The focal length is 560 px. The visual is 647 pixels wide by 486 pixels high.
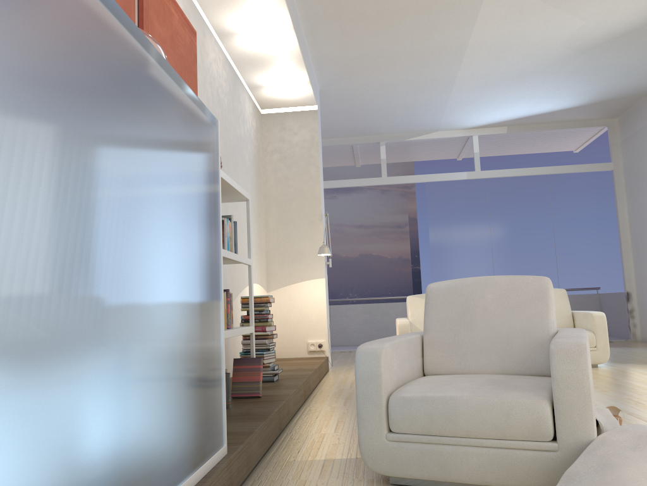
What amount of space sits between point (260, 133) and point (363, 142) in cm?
303

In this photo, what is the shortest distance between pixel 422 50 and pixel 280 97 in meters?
1.72

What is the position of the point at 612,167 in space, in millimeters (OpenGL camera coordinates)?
(4673, 1221, -9059)

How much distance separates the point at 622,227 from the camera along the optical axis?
8.94m

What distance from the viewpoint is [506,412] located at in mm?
2106

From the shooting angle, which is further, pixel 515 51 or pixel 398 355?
pixel 515 51

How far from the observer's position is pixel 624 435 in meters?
1.99

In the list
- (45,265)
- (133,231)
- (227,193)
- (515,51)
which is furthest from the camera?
(515,51)

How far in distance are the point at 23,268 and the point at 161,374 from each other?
0.71 metres

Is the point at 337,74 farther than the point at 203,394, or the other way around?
the point at 337,74

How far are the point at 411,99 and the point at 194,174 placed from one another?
6.29 m

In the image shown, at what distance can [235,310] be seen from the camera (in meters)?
5.24

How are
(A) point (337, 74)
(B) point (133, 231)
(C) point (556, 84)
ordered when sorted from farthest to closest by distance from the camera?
(C) point (556, 84), (A) point (337, 74), (B) point (133, 231)

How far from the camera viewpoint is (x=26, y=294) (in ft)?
3.39

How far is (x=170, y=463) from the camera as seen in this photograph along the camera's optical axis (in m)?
1.68

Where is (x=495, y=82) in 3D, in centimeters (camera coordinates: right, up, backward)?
(226, 211, -739)

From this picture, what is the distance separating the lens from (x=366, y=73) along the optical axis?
273 inches

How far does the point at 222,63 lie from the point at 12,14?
4.41 m

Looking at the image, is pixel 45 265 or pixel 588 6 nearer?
pixel 45 265

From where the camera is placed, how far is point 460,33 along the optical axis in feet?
19.7

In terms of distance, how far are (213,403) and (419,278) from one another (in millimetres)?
15198

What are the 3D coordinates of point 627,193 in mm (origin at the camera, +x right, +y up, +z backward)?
(4827, 789, -8910)

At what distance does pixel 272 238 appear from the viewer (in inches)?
269
